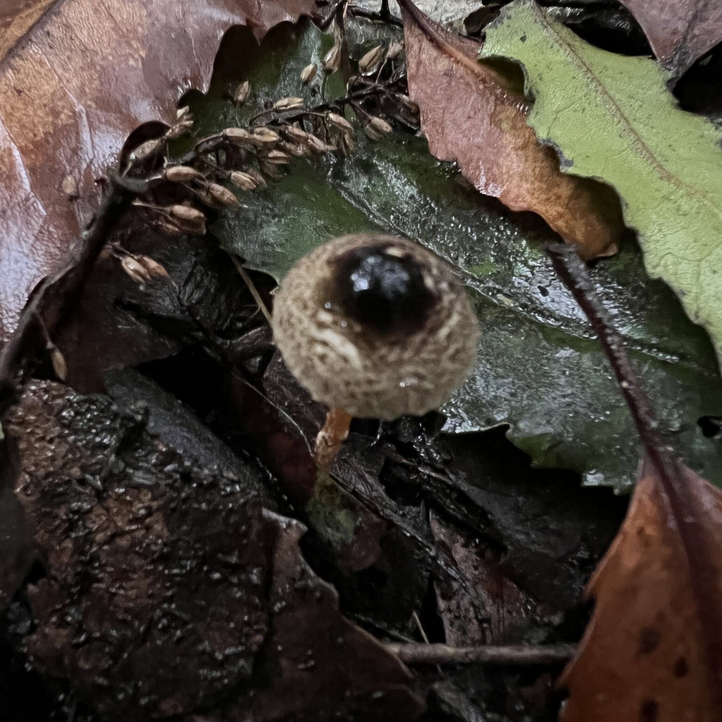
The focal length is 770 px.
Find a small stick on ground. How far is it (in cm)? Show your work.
Pixel: (481, 653)
Opposite edges: (388, 650), (573, 653)
Span in pixels = √((573 - 388)² + (653 - 650)²) = 185 px
Real span ≈ 2.0 cm
Distance = focal length · real span / span in pixels = 770 · 2.0 / 185 = 8.3 cm
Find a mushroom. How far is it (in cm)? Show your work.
Pixel: (372, 331)
Opposite edges: (277, 346), (474, 316)
Span in pixels = √((474 - 277)² + (346 - 316)²) = 199 px
Real span ≈ 2.0 cm
Distance = focal length · real span / span in pixels = 770 · 2.0 / 199 = 7.7 cm
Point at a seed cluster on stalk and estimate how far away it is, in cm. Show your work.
Pixel: (269, 142)
Opposite edges: (67, 191), (405, 70)
Span in pixels = √((405 - 67)² + (191 - 70)²) = 359 px
Real span ≈ 4.7 cm
Distance = focal length · real span / span in pixels = 770 · 4.7 / 359 = 10.1 cm
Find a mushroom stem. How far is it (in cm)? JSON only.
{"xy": [331, 437], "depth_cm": 9.1}
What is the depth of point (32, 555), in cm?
8.3
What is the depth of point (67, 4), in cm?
9.8
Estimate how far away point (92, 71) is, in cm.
9.6
